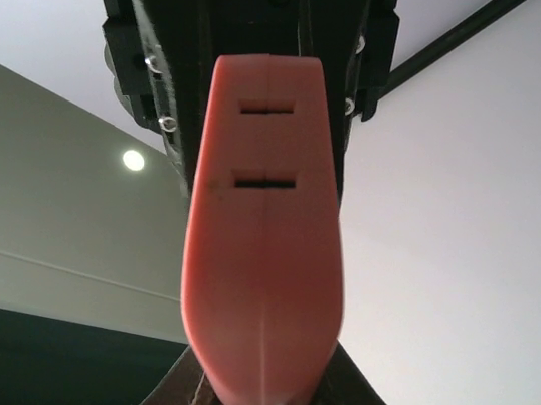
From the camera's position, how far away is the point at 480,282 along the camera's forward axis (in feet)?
2.11

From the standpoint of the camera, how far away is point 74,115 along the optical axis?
1289mm

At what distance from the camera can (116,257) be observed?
1.41 metres

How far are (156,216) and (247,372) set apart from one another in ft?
4.98

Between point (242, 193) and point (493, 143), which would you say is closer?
point (242, 193)

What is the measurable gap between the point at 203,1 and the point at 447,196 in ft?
2.38

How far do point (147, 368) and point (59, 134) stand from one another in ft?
4.83

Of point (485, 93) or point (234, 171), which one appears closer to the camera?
point (234, 171)

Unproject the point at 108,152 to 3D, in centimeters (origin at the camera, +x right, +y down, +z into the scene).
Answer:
(-56.4, -17.4, 136.5)

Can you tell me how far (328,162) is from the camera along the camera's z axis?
0.06 meters

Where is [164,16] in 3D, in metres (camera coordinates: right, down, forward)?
(-0.027, -0.048, 0.101)

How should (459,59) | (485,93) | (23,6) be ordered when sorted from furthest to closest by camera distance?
(459,59), (485,93), (23,6)

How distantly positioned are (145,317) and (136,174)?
1.787 ft

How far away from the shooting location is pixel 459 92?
81.1cm

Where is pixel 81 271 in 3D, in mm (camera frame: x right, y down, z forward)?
(-641, 236, 1325)

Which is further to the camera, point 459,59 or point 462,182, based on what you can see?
point 459,59

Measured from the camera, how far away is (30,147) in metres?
1.20

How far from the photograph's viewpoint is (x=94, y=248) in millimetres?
1346

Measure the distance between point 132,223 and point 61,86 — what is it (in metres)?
0.70

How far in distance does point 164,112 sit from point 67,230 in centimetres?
131.5

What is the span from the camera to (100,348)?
1840mm

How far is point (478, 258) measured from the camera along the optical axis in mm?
660

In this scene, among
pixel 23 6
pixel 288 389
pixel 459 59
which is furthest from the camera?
pixel 459 59
